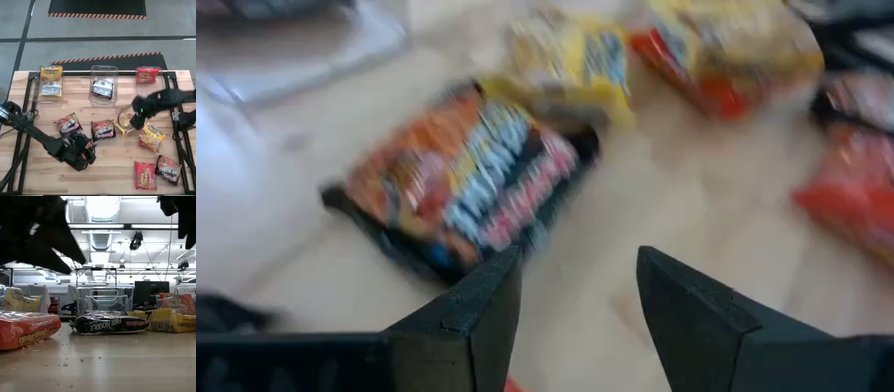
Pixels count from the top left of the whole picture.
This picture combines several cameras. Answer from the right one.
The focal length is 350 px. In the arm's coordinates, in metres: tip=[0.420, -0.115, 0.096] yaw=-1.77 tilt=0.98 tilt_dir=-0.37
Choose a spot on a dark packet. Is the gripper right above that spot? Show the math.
Dark packet: at (464, 179)
Spot straight below the gripper: (521, 336)
Gap right in the image ~ -0.042 m
Gap up in the image ~ 0.076 m
Image right, in the arm's axes = (cos(yaw), sin(yaw)) = (cos(-1.77), sin(-1.77)) = (-0.198, -0.980)
Image up, in the arm's axes = (-sin(yaw), cos(yaw)) = (0.980, -0.198)
Move = gap right * image right + gap up * image up = -0.042 * (-0.198, -0.980) + 0.076 * (0.980, -0.198) = (0.083, 0.026) m
Goal = tip + move = (0.420, -0.115) + (0.083, 0.026) = (0.503, -0.089) m
Distance to move = sqrt(0.083**2 + 0.026**2) = 0.087 m
Lined up (within 0.02 m)? 0.087 >= 0.02, so no
